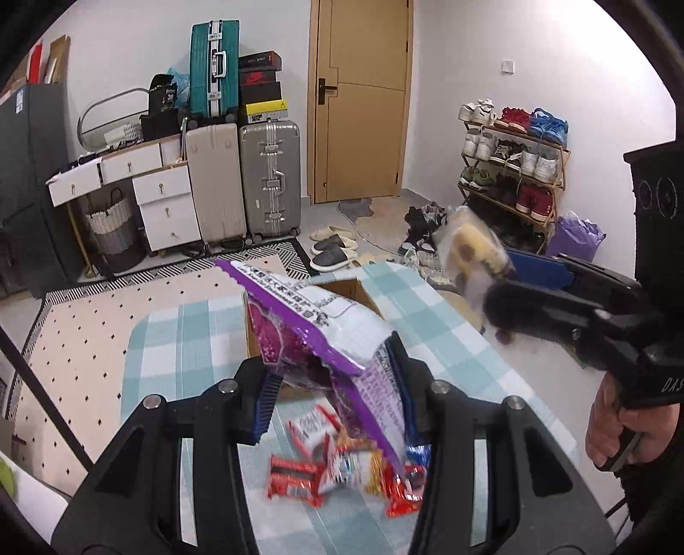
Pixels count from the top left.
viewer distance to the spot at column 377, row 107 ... 2393mm
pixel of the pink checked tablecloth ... No pink checked tablecloth visible
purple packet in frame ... Yep
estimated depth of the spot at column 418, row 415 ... 71mm
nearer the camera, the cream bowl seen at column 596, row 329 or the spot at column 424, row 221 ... Not in frame
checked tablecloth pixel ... column 179, row 341
